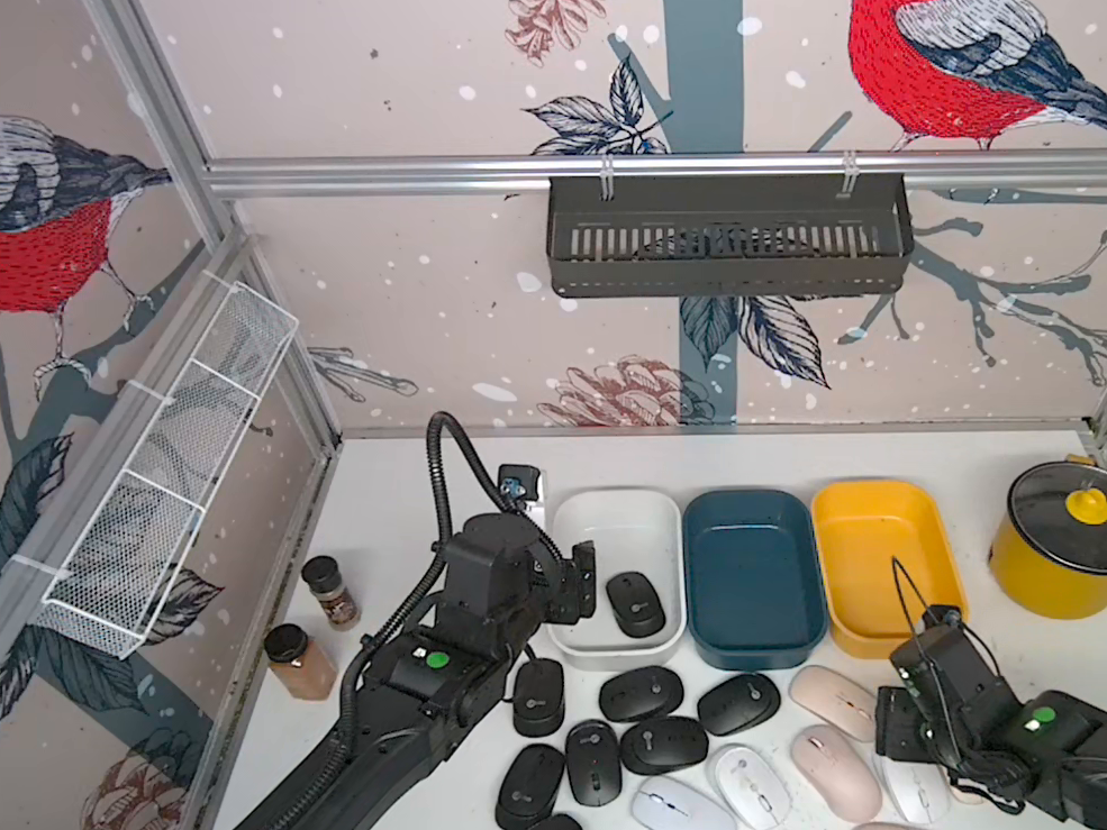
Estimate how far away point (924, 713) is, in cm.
68.4
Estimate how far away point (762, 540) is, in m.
1.095
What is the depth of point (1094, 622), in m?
1.014
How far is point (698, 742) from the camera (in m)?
0.905
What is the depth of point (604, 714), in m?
0.934
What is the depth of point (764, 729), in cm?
92.2
